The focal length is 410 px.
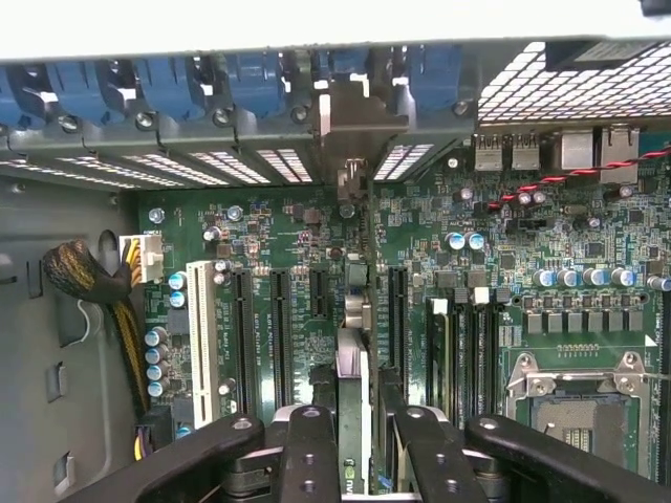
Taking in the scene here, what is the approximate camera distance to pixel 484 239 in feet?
0.704

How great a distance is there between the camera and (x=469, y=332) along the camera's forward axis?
0.215 metres

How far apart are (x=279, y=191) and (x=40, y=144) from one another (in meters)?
0.119

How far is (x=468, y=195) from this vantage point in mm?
207

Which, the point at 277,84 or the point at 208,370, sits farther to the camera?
the point at 208,370

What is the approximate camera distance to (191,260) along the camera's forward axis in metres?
0.218

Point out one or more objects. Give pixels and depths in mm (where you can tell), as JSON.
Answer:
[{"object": "empty processor socket", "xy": [570, 403], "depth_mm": 217}, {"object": "motherboard", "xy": [504, 261], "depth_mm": 215}, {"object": "gpu", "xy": [352, 346]}, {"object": "blue clips", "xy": [253, 83], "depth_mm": 93}]

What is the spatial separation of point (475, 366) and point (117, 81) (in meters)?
0.200

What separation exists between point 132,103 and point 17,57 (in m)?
0.039

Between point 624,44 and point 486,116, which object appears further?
point 486,116

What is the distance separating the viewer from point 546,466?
85mm

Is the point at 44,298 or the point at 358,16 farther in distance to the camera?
the point at 44,298

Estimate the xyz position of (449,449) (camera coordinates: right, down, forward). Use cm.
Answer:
(2.5, 4.2, 8.9)

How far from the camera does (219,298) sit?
0.218 m

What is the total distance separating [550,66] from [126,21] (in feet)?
0.271

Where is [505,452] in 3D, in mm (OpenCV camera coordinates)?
(39, 45, 93)

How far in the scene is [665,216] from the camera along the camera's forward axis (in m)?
0.212

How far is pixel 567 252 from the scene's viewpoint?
21.4cm
